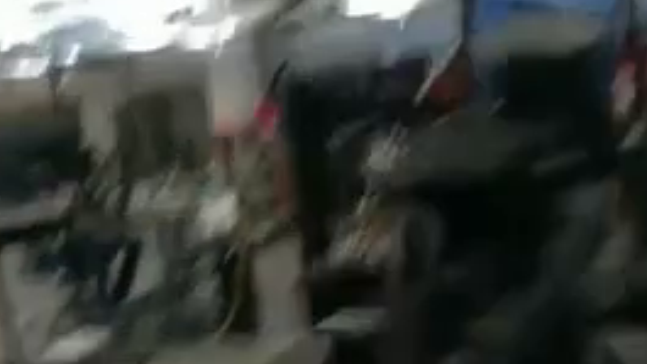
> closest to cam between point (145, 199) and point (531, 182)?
point (531, 182)
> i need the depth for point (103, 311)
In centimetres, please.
482 cm
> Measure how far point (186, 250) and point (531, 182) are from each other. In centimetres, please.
469 cm
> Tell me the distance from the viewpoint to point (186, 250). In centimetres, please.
490 cm
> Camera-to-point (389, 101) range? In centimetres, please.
113 cm
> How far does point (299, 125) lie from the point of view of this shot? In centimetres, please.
108 cm
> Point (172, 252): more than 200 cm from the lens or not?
yes
